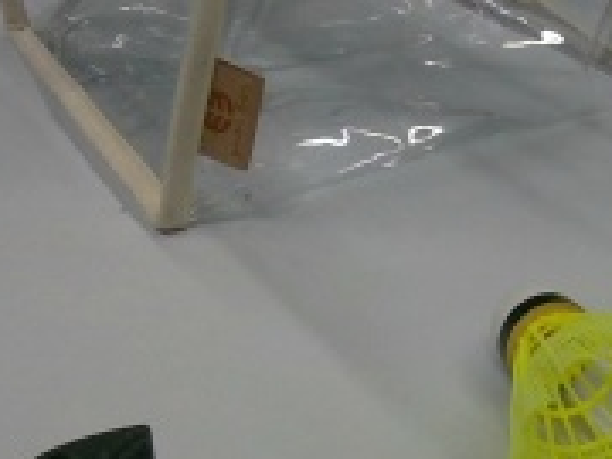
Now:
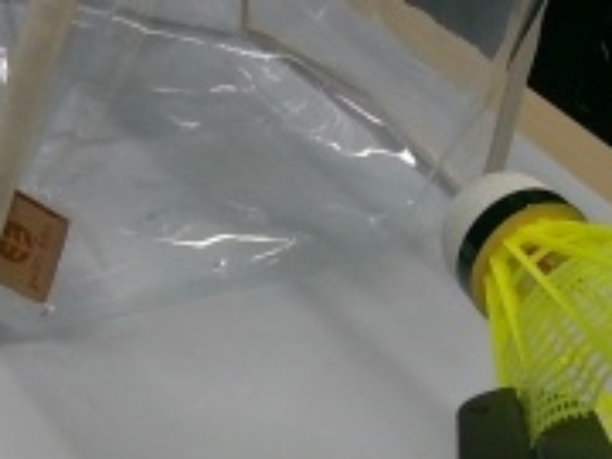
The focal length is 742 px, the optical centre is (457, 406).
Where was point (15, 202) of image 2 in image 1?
[216, 69]
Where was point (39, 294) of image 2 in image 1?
[241, 161]
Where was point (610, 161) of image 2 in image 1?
out of view
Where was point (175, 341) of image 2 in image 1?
[365, 211]
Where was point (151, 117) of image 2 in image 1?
[324, 45]
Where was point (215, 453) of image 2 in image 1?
[414, 295]
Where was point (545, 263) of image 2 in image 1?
moved
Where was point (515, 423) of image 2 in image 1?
on the gripper
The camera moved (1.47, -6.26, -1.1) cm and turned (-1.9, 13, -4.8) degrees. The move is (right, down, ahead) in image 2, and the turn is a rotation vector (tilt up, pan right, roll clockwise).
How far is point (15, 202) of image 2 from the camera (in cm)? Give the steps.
Same point in image 1: (216, 69)
Lens distortion: small
Without the rotation = (216, 69) rotated by (1.9, -13, 4.8) degrees = (41, -28)
Parallax in y = -28 − 202 = -230 px
Pixels from centre = -28 − 406 = -434 px
Depth = (focal length × move down − pixels from centre × move ahead) ÷ parallax = (742 × (-6.26) − (-434) × (-1.1)) ÷ (-230) = (-4644.92 − 477.4) ÷ (-230) = -5122.32 ÷ (-230) = 22.3 cm
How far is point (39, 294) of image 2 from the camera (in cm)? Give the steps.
Same point in image 1: (241, 161)
Lens distortion: small
Without the rotation = (241, 161) rotated by (1.9, -13, 4.8) degrees = (64, 81)
Parallax in y = 81 − 294 = -213 px
Pixels from centre = 81 − 406 = -325 px
Depth = (focal length × move down − pixels from centre × move ahead) ÷ parallax = (742 × (-6.26) − (-325) × (-1.1)) ÷ (-213) = (-4644.92 − 357.5) ÷ (-213) = -5002.42 ÷ (-213) = 23.5 cm
